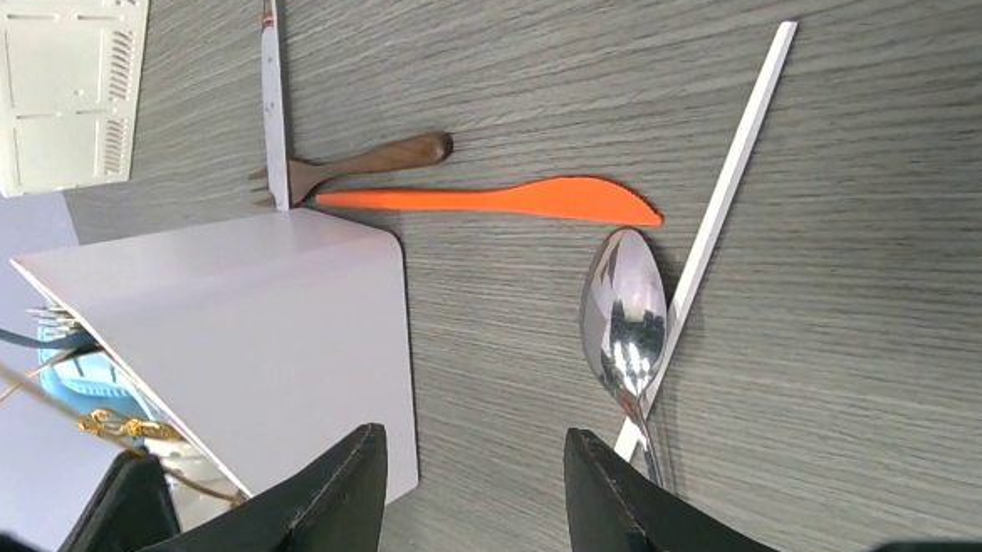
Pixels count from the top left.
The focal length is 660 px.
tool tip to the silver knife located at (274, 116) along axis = 0.225 m
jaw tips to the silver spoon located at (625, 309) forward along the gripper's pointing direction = 0.064 m
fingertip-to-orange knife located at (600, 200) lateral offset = Right: 0.040 m
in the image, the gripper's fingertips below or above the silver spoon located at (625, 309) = Below
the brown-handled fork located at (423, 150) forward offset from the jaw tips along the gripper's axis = 0.146 m
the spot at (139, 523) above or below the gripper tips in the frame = Below
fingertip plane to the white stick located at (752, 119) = 0.074 m
